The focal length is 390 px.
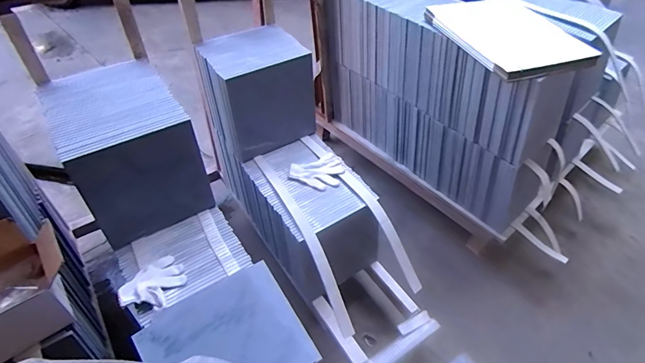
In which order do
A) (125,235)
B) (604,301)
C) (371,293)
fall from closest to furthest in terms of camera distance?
(125,235) → (371,293) → (604,301)

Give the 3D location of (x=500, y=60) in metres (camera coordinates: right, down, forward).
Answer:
(0.549, -0.375, 1.209)

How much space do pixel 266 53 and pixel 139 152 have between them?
561 millimetres

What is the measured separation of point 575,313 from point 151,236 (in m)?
1.564

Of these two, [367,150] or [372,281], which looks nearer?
[372,281]

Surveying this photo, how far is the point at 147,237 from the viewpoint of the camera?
114.4 centimetres

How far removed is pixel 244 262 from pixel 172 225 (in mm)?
254

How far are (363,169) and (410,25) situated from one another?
803 millimetres

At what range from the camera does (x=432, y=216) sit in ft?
5.945

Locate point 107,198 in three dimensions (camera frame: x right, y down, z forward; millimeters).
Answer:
(-584, 45, 1065)

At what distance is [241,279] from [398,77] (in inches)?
38.55

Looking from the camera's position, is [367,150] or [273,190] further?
[367,150]

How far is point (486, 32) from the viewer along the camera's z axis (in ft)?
4.331

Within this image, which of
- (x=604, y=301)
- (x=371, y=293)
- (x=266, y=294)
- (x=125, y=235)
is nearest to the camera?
(x=266, y=294)

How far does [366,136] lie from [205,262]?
3.363ft

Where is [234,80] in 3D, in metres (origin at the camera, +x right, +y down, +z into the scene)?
(-0.270, -0.309, 1.200)

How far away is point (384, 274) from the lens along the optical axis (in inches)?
54.78

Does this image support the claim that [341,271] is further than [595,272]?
No

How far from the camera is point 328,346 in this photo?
1400mm

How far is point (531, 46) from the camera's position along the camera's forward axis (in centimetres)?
126.2

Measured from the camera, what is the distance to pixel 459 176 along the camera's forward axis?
153.7cm

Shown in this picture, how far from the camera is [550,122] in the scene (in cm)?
137.8

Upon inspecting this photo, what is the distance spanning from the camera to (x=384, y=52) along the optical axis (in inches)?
61.01
